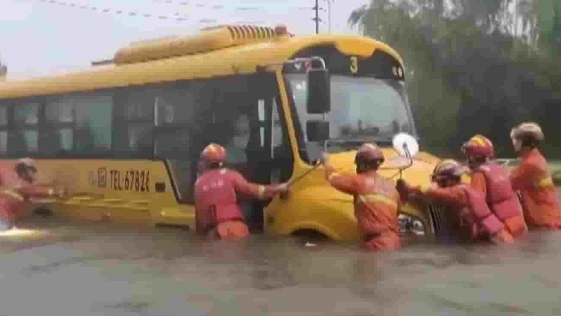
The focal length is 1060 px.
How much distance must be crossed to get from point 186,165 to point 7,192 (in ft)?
12.0

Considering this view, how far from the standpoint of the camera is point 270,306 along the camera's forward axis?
25.9 feet

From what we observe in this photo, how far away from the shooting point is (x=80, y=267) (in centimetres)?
1030

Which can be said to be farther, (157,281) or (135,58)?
(135,58)

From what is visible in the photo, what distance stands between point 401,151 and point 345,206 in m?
1.09

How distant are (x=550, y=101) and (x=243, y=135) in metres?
32.5

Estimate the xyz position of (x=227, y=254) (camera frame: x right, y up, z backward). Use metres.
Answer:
(-0.54, -0.97, -10.67)

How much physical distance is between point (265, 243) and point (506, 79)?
1201 inches

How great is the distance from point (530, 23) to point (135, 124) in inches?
1125

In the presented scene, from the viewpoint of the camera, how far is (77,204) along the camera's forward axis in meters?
15.2

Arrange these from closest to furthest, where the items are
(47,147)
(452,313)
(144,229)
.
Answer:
(452,313), (144,229), (47,147)

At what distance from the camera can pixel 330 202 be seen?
36.3 ft

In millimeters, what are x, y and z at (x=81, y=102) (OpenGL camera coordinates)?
(-2861, 795, -15180)

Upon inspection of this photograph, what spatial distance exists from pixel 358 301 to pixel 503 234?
3.55 metres

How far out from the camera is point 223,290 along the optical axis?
8.68 metres

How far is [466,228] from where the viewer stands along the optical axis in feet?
36.5

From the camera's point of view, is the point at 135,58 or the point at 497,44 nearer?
the point at 135,58

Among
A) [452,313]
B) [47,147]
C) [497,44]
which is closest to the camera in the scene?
[452,313]

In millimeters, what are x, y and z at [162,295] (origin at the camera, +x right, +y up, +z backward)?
(-959, -1109, -8548)

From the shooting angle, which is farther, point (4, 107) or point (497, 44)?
point (497, 44)

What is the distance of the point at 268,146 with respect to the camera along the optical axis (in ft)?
38.7

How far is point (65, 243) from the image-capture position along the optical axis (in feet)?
40.4

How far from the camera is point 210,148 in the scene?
38.0ft
